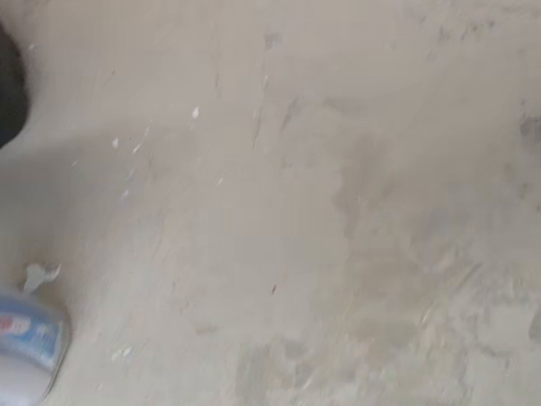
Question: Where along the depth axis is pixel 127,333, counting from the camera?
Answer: Roughly 40.6 cm from the viewpoint.

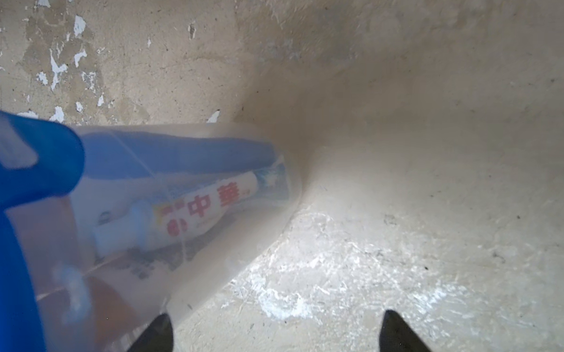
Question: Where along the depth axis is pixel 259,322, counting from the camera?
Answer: Roughly 22.0 cm from the viewpoint.

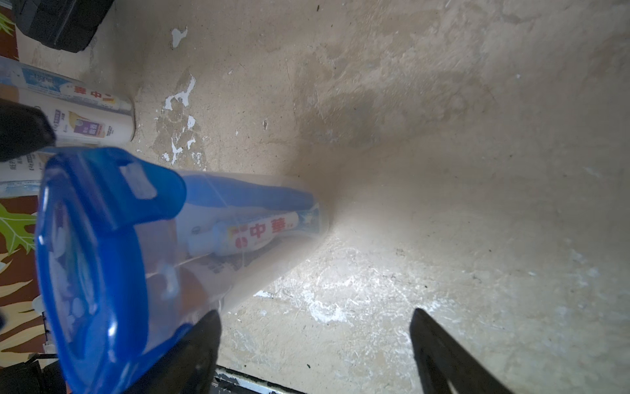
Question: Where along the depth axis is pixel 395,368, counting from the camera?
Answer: Roughly 17.9 cm from the viewpoint.

